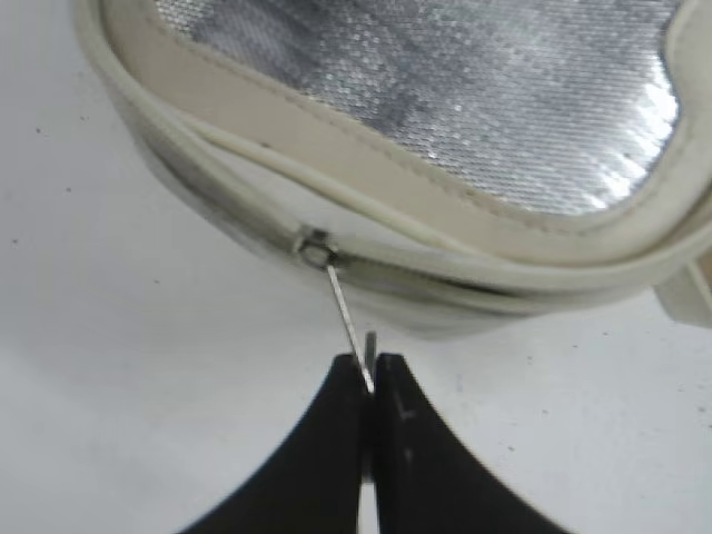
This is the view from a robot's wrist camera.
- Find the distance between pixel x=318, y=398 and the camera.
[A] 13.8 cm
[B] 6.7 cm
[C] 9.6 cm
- [C]
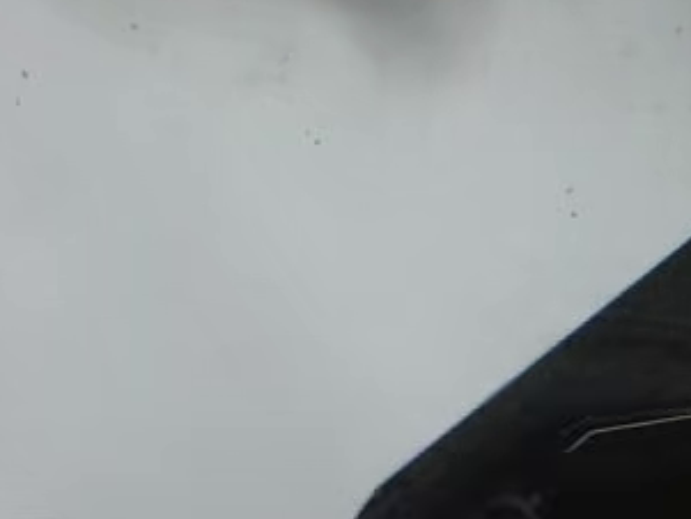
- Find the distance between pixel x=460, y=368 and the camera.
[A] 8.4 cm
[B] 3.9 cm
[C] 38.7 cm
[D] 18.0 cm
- [C]
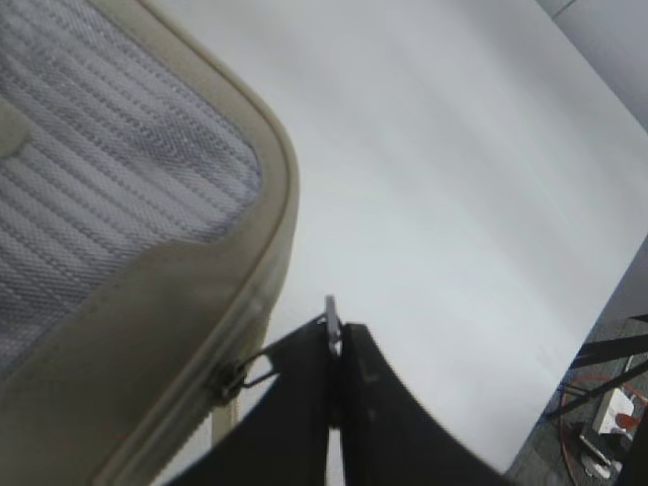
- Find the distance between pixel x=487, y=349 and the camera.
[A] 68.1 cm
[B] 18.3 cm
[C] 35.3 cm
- [C]
